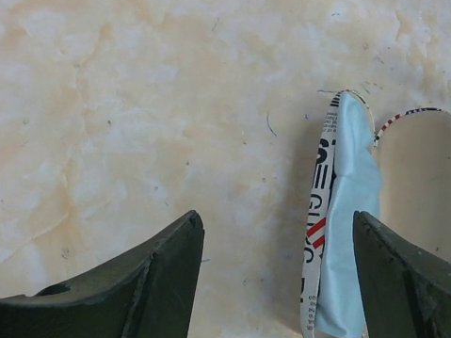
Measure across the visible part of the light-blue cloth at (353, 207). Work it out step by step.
Actual size ≈ 12.9 cm
Edge pixels: (339, 337), (364, 109)
Size in the image = √((364 - 339)² + (337 - 109)²) = 229 px
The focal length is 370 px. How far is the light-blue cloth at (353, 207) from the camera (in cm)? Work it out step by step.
Distance from the camera = focal length · actual size / size in the image = 370 · 12.9 / 229 = 20.8 cm
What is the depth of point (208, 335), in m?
0.226
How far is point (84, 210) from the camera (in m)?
0.230
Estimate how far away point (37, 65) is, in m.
0.244
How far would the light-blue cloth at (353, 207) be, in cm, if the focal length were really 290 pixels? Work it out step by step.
Distance from the camera = focal length · actual size / size in the image = 290 · 12.9 / 229 = 16.3 cm
